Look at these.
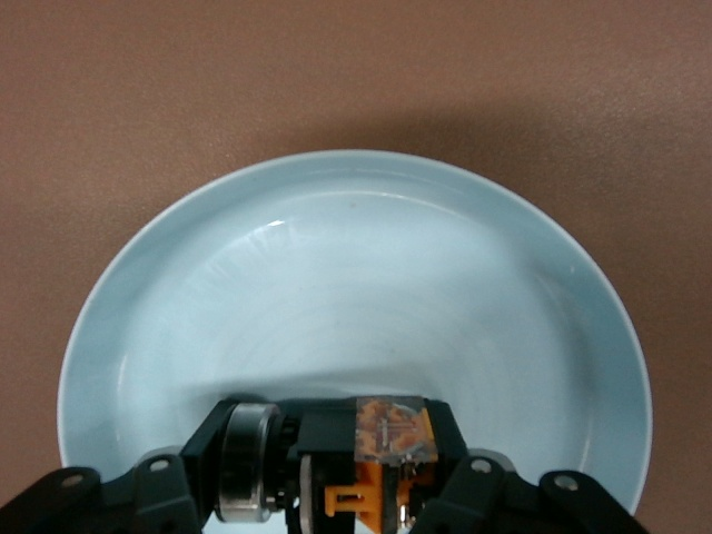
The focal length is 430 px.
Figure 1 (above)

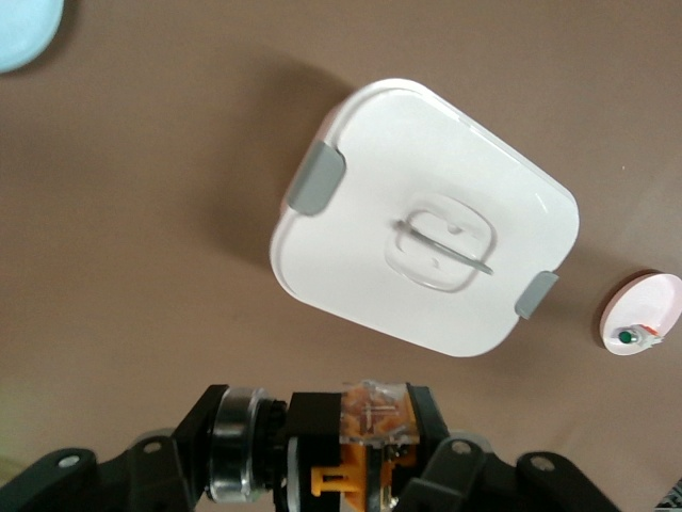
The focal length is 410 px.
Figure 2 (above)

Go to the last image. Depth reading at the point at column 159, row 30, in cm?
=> It's 42.3 cm away.
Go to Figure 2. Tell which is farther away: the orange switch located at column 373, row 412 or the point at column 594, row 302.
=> That's the point at column 594, row 302.
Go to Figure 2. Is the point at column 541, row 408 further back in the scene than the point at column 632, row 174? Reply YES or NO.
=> YES
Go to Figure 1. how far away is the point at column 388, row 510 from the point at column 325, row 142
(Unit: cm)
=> It's about 10.8 cm.
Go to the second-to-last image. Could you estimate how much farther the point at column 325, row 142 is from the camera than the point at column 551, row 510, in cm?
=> Just about 3.6 cm.
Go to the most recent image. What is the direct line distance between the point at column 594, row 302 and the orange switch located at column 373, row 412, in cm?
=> The distance is about 78.9 cm.
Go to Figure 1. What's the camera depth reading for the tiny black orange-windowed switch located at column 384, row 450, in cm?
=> 11.9 cm, roughly.
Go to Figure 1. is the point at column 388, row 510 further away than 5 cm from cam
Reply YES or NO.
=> YES
